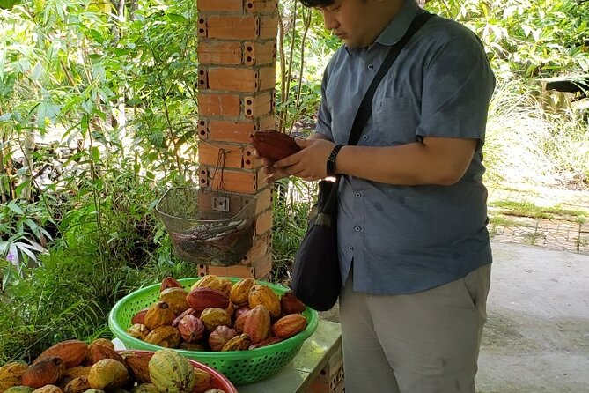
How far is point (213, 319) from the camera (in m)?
1.700
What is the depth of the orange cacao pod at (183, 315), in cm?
172.6
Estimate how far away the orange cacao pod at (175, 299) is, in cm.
177.6
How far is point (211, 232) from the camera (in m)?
2.164
